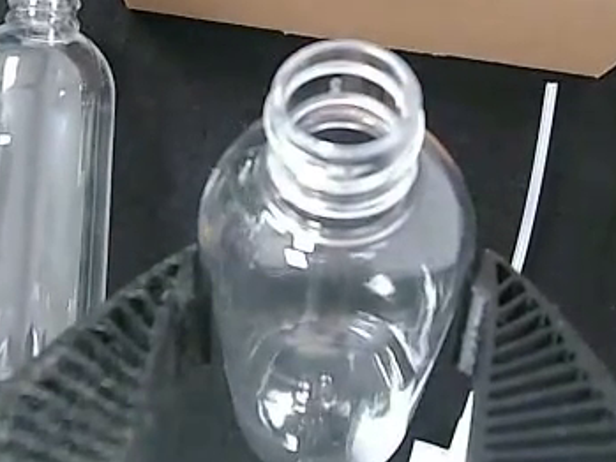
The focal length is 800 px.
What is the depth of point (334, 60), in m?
0.108
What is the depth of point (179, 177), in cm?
23.1
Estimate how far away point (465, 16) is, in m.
0.216
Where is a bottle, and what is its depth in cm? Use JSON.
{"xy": [339, 217], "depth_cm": 11.0}
